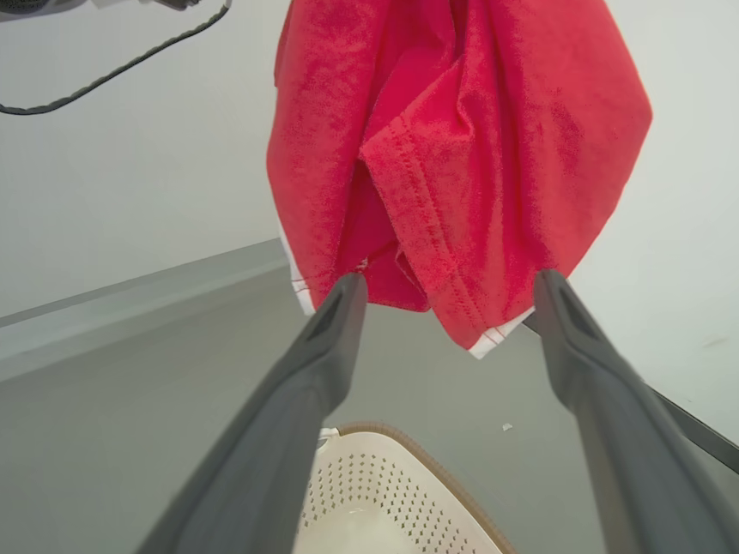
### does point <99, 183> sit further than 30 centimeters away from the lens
yes

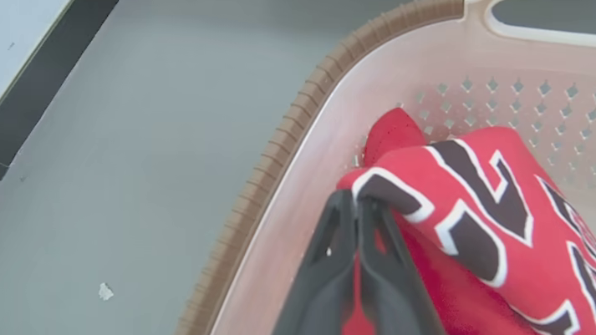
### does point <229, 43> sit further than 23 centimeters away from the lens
yes

